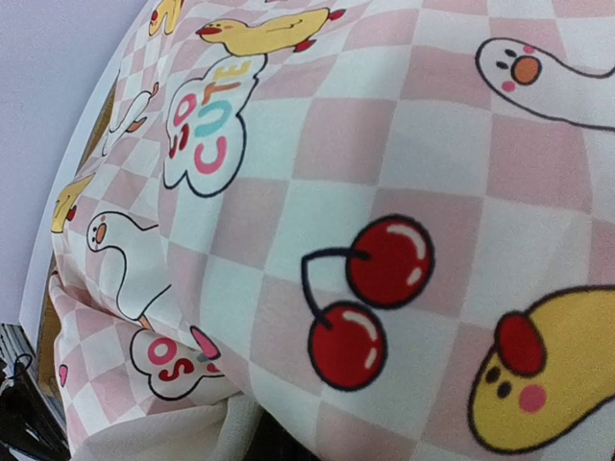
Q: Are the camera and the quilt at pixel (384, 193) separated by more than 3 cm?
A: yes
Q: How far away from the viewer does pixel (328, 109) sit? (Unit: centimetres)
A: Around 6.3 cm.
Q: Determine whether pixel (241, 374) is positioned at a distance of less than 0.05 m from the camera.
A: no
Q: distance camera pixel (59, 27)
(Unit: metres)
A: 0.402 m or so.
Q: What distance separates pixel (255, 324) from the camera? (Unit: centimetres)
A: Maybe 6.1 cm.
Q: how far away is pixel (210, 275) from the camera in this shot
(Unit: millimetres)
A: About 69 mm from the camera.
